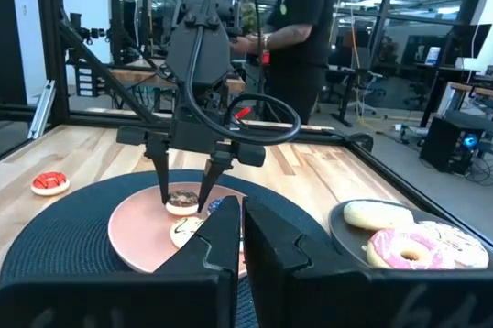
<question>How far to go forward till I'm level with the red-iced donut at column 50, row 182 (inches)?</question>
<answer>About 11.8 in, forward only.</answer>
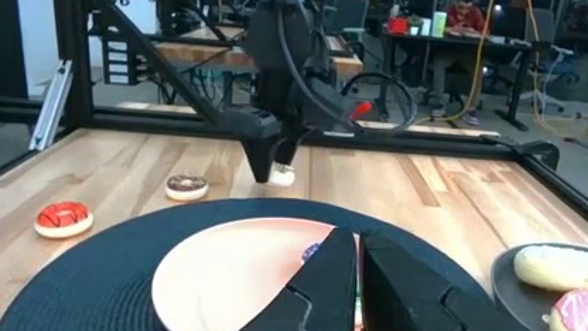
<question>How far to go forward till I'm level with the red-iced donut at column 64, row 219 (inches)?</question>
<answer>About 11.7 in, forward only.</answer>
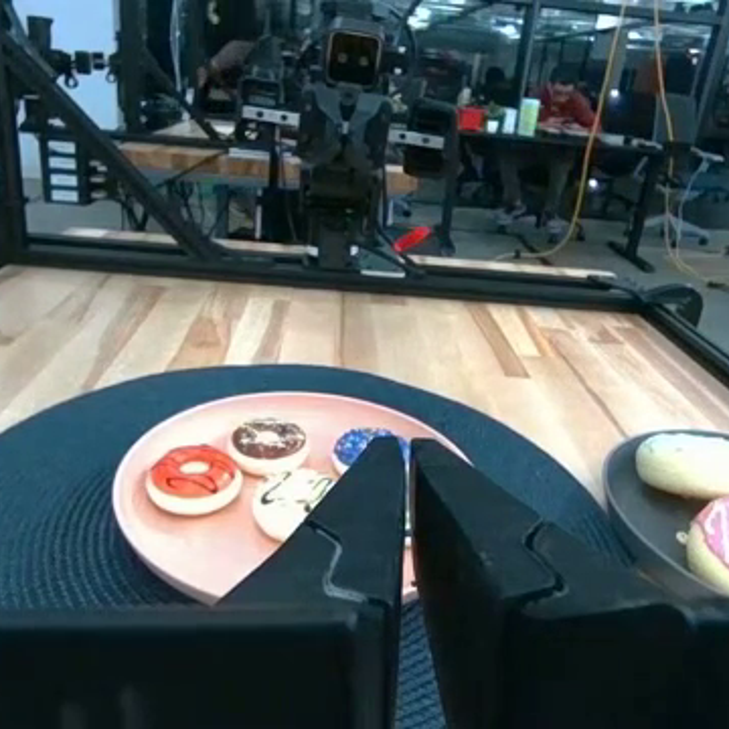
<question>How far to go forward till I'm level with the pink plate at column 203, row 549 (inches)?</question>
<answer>About 7.1 in, forward only.</answer>
